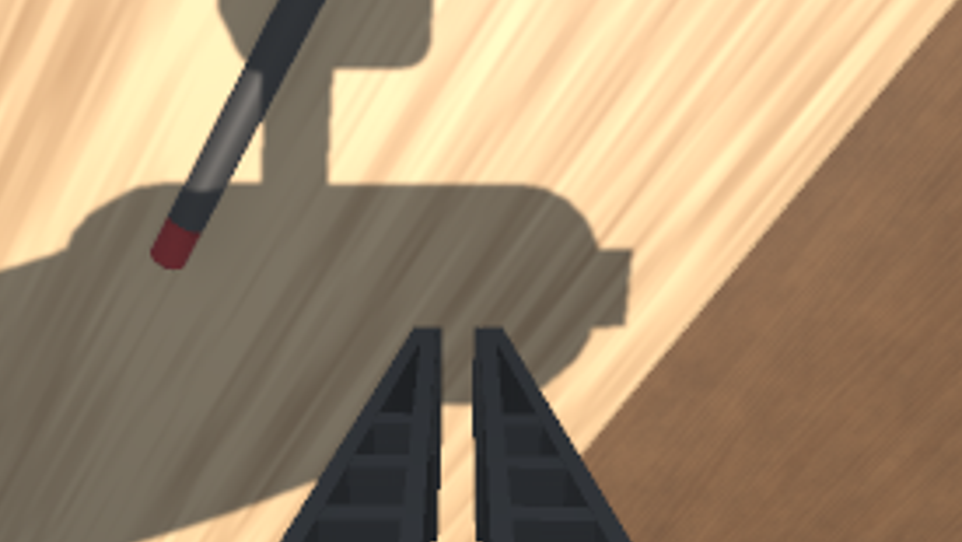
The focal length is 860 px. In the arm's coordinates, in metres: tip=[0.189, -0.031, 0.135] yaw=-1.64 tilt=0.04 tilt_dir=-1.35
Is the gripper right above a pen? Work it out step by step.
Pen: at (285, 33)
Where the gripper would land: (446, 214)
Offset right in the image ≈ -0.035 m
Offset up in the image ≈ 0.043 m
Image right, in the arm's axes = (cos(yaw), sin(yaw)) = (cos(-1.64), sin(-1.64)) = (-0.069, -0.998)
Image up, in the arm's axes = (-sin(yaw), cos(yaw)) = (0.998, -0.069)
Move = offset right × image right + offset up × image up = -0.035 × (-0.069, -0.998) + 0.043 × (0.998, -0.069) = (0.045, 0.032) m
Goal = tip + move = (0.189, -0.031) + (0.045, 0.032) = (0.234, 0.001) m
Length of the move = √(0.045² + 0.032²) = 0.055 m
Lined up (within 0.02 m)? 0.055 ≥ 0.02, so no
